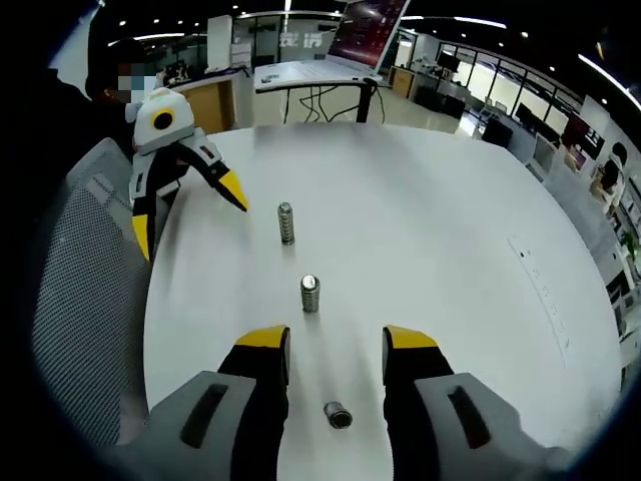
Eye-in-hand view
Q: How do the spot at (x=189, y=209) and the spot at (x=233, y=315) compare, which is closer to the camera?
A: Looks like the spot at (x=233, y=315).
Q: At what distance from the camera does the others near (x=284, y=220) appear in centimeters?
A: Somewhere near 21.9 cm.
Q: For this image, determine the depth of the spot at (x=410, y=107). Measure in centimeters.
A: 321.9 cm or so.
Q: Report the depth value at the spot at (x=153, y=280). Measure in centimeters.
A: I'd estimate 19.9 cm.
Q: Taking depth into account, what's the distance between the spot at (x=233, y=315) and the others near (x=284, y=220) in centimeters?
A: Close to 11.2 cm.
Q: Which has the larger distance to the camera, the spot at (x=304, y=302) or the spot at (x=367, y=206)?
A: The spot at (x=367, y=206), by depth.
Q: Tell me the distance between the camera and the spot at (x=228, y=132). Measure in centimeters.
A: About 45.9 cm.
